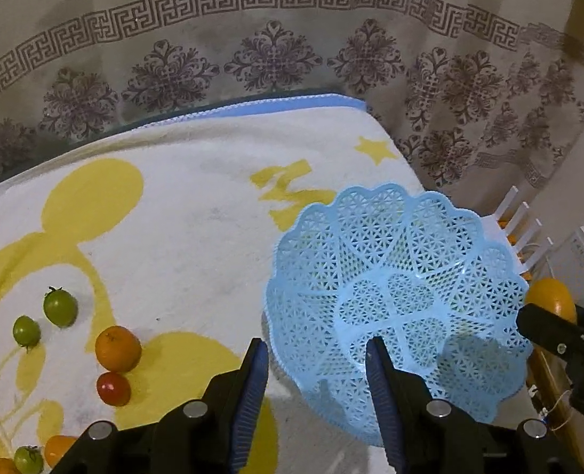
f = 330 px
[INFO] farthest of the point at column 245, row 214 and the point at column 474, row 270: The point at column 245, row 214.
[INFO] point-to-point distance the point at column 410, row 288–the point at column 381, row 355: 0.195 m.
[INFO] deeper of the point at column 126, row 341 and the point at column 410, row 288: The point at column 410, row 288.
